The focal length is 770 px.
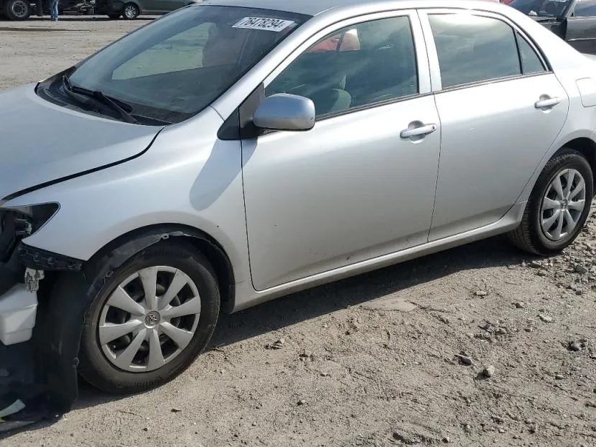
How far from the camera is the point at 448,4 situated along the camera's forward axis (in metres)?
4.51

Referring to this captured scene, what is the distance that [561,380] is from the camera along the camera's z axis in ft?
12.3

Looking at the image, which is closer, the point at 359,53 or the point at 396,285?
the point at 359,53

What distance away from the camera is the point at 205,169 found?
11.0 feet

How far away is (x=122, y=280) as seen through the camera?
3.18 m

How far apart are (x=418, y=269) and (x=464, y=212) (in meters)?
0.64

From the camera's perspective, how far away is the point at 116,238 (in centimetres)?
313

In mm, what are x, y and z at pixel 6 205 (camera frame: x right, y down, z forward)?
(-1158, -70, 2979)

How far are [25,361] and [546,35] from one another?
3718 mm

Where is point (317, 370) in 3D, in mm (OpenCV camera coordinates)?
(90, 701, 3717)

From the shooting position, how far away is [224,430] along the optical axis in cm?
321

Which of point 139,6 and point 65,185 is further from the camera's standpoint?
point 139,6

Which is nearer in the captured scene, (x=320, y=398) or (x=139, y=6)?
(x=320, y=398)

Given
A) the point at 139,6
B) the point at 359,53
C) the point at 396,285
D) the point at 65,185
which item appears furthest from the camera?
the point at 139,6

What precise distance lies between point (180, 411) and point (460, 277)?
223 cm

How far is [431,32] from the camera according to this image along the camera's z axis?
170 inches

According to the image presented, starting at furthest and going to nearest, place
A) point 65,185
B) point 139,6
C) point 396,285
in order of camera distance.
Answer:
1. point 139,6
2. point 396,285
3. point 65,185

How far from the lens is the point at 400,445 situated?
316cm

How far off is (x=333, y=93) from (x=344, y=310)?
125cm

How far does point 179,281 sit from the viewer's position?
336 centimetres

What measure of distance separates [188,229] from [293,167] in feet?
1.99

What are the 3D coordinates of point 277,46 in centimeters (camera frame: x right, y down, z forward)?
(-10, -87, 372)

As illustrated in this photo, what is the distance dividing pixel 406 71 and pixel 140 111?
58.2 inches
